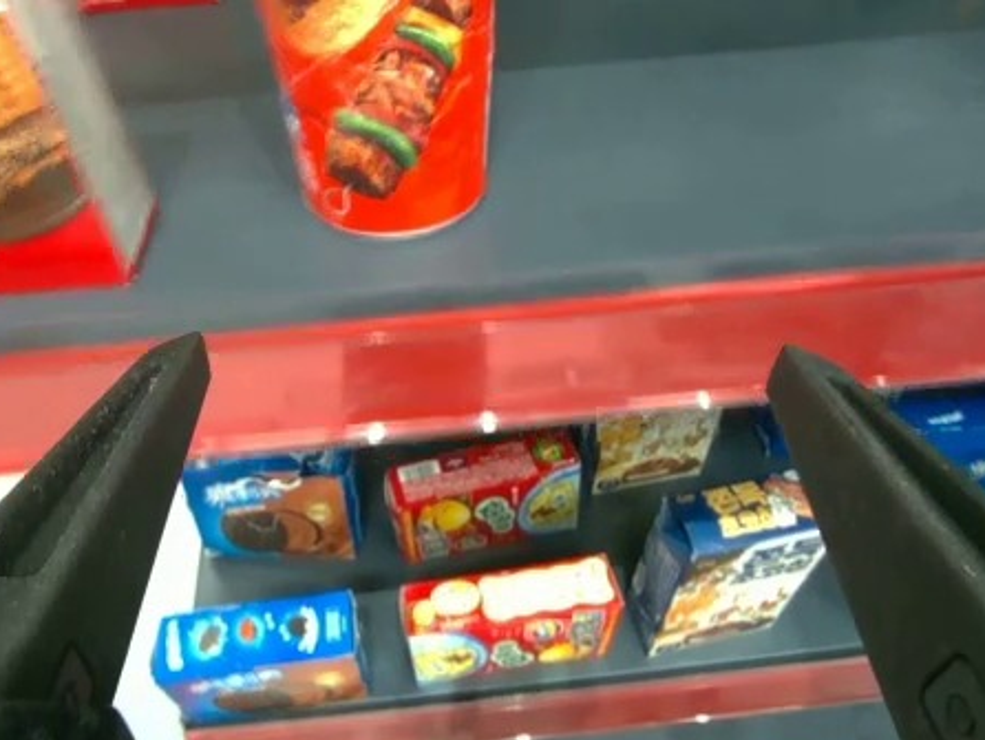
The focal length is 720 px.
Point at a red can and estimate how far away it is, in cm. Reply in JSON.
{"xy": [383, 62], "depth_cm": 19.3}
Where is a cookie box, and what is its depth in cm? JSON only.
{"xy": [506, 619], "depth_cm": 47.0}
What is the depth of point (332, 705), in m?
0.511
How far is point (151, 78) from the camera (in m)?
0.311
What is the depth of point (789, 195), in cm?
24.3
